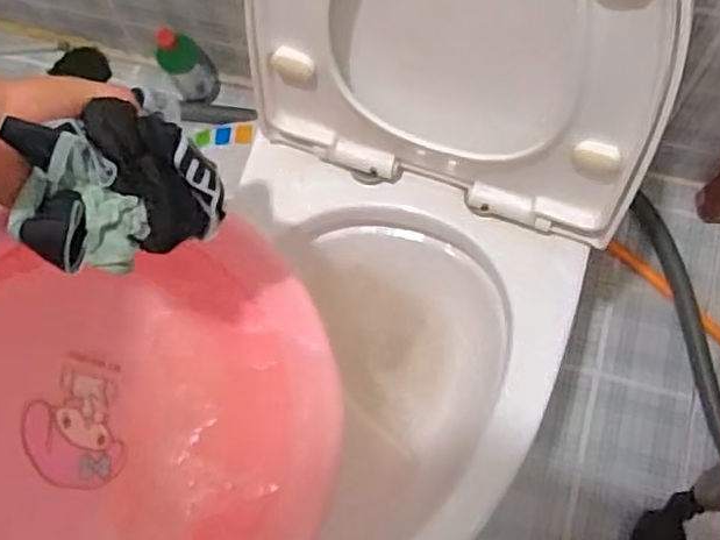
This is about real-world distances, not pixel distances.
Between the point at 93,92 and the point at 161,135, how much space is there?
0.05 m

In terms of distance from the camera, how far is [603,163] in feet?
2.10

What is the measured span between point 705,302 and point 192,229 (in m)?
0.89

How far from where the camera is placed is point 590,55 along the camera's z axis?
58.0 cm

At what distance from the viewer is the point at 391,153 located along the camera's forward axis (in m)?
0.77

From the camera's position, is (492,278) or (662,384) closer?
(492,278)

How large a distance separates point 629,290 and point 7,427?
0.89 meters

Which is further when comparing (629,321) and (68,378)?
(629,321)

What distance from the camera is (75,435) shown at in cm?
64.8

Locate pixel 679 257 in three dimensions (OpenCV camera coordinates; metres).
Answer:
(0.499, -0.019, 1.130)

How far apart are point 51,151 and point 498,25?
1.162ft

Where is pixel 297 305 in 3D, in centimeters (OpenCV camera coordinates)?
(-6.0, 3.4, 71.3)

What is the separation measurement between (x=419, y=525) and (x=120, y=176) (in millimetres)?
457

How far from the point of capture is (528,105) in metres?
0.64

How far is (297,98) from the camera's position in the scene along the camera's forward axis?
0.74 meters

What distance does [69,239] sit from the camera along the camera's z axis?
0.48 metres

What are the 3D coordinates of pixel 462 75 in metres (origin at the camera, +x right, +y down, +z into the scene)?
(0.090, -0.171, 0.645)

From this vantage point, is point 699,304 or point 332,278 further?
point 699,304

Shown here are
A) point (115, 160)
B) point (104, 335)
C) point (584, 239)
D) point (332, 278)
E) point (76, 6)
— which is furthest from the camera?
point (76, 6)

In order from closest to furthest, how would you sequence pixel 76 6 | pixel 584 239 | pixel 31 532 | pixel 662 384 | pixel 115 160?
pixel 115 160 < pixel 31 532 < pixel 584 239 < pixel 662 384 < pixel 76 6

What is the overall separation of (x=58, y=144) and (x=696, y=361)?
38.18 inches

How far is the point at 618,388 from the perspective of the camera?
1.11 m

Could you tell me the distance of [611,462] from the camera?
42.57 inches
